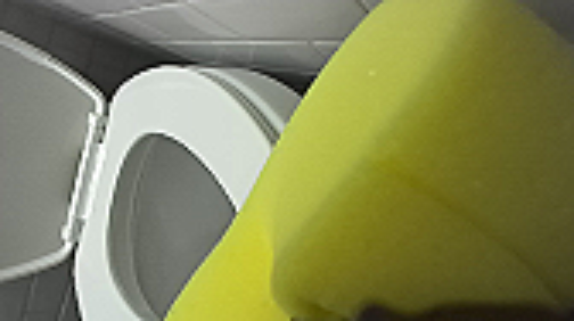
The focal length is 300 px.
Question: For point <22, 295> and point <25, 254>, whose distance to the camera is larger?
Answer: point <22, 295>

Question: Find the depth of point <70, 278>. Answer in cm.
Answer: 78.2 cm

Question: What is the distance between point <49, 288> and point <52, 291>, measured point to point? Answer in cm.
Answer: 1.4 cm

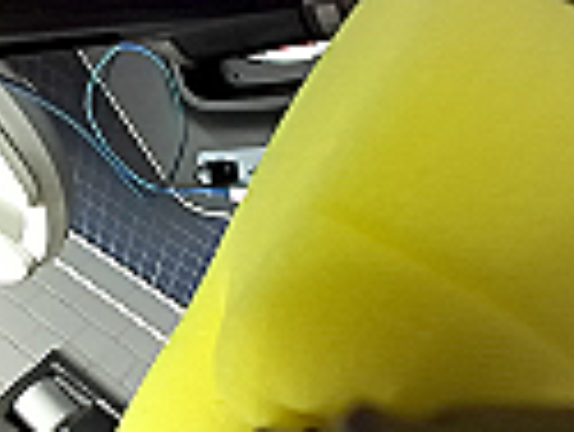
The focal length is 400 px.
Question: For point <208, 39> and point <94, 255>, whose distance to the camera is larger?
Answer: point <94, 255>

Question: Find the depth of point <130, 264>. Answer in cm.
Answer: 106.8 cm

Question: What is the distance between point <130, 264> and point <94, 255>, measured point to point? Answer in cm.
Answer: 11.5 cm

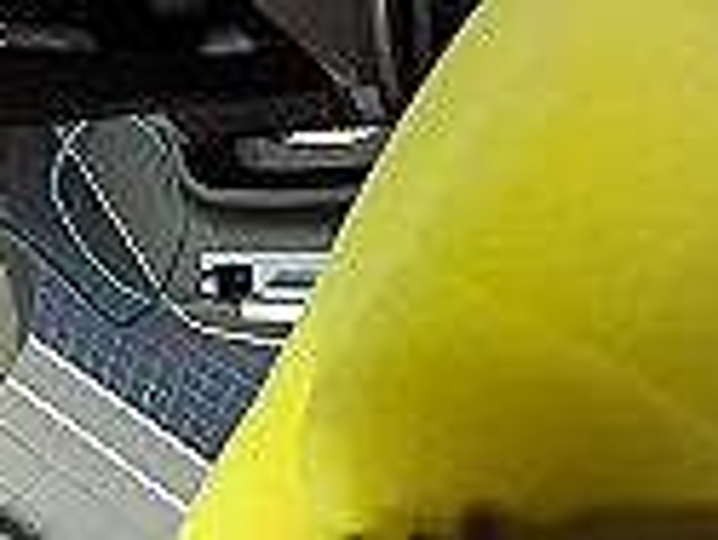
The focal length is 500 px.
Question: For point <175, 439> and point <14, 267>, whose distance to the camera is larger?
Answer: point <175, 439>

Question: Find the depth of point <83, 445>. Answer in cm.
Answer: 92.0 cm

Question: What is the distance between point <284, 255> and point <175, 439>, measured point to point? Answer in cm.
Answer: 74.8 cm

